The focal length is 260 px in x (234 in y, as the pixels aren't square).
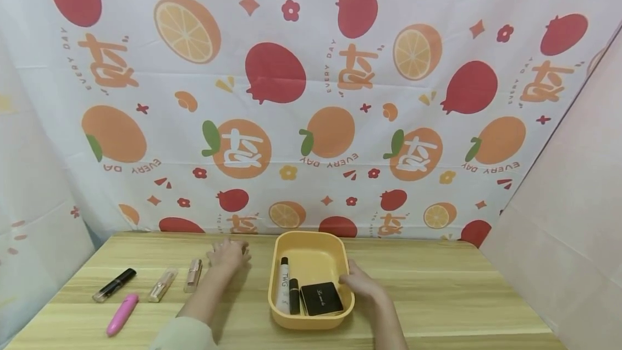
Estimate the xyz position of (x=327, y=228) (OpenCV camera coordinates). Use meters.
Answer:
(0.045, 0.168, 0.728)

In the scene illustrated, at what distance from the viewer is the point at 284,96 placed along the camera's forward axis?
527 millimetres

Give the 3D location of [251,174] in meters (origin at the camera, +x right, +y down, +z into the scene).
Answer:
(-0.139, -0.001, 0.610)

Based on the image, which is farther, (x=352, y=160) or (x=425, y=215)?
(x=425, y=215)

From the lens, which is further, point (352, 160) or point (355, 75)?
point (352, 160)

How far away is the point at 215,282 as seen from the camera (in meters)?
0.43

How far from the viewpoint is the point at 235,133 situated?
0.56m

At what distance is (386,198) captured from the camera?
2.292 feet

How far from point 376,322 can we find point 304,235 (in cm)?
25.7

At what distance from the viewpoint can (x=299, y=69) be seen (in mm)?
499

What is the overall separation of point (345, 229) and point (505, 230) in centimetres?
42.7

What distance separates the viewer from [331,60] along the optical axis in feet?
1.62

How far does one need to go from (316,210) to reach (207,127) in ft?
1.13

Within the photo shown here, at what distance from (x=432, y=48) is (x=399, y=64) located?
7.0 cm

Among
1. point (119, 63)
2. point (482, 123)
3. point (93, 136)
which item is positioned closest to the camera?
point (119, 63)

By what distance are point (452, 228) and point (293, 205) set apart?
1.625 feet

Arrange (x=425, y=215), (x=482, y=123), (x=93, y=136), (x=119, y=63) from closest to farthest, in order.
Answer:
(x=119, y=63)
(x=93, y=136)
(x=482, y=123)
(x=425, y=215)

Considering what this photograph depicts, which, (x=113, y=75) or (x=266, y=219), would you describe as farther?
(x=266, y=219)

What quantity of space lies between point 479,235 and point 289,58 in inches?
29.94

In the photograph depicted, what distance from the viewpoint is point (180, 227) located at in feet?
2.20

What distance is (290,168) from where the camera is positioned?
0.62 meters

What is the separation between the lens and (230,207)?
2.124ft

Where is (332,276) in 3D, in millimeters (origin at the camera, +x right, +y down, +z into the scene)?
(51, 268, 605)
